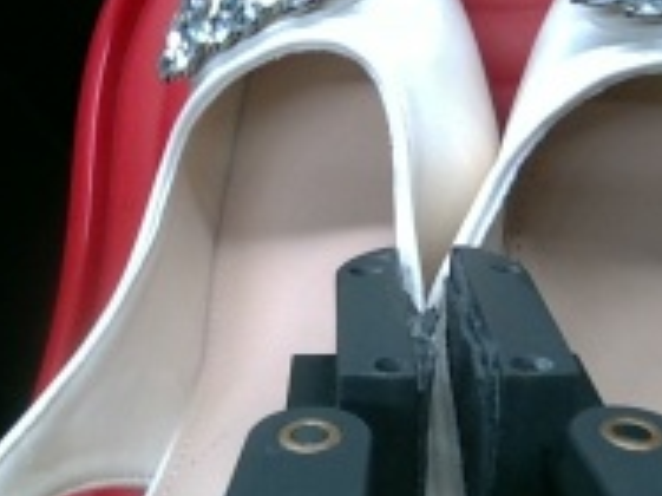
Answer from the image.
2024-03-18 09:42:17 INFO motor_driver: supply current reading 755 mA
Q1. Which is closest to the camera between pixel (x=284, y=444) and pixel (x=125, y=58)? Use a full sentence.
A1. Comparing pixel (x=284, y=444) and pixel (x=125, y=58), the smaller distance from the camera belongs to pixel (x=284, y=444).

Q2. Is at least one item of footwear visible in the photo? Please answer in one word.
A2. Yes

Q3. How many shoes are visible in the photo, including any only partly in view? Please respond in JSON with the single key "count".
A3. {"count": 2}

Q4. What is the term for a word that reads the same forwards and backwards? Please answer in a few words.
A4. A palindrome.

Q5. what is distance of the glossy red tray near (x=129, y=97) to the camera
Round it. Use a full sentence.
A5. In camera coordinates, the glossy red tray near (x=129, y=97) has a depth of 0.25 m.

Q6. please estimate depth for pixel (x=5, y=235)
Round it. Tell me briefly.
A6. By my estimate, pixel (x=5, y=235) is 1.24 m from the camera.

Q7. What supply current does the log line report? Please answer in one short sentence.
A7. The reported supply current is 755 mA.

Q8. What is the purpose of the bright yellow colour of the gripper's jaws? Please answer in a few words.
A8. The jaws are black, not yellow.

